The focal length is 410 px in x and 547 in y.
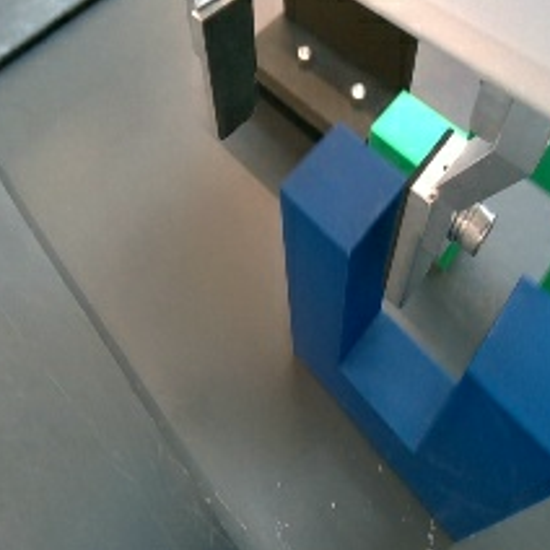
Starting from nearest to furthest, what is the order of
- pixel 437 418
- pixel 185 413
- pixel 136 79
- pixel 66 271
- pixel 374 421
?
pixel 437 418 < pixel 374 421 < pixel 185 413 < pixel 66 271 < pixel 136 79

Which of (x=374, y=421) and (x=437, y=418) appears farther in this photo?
(x=374, y=421)

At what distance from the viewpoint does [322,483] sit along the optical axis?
7.49 inches

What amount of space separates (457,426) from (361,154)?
0.236 ft

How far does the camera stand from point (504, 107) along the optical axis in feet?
0.268

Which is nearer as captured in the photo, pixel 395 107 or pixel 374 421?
pixel 374 421

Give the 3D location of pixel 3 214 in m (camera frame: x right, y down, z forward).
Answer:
(-0.168, -0.028, 0.254)

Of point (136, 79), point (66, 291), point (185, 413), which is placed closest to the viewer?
point (185, 413)

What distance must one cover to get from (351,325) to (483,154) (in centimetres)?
7.9

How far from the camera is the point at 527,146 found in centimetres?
8.3

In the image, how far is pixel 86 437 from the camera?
176mm

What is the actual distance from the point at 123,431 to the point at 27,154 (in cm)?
19.8

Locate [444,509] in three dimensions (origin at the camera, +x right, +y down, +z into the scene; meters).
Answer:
(0.070, 0.073, 0.165)

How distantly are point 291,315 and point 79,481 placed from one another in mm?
102

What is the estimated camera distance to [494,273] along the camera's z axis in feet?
0.740

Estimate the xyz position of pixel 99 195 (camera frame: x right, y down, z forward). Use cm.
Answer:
(-11.8, -4.0, 27.6)

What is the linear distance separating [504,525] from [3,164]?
1.153 ft

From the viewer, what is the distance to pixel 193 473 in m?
0.198

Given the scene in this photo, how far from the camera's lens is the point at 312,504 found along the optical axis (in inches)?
7.36

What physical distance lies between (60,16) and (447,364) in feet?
1.229

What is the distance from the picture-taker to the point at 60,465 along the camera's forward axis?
0.533ft

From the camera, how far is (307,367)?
0.213m

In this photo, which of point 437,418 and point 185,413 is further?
point 185,413
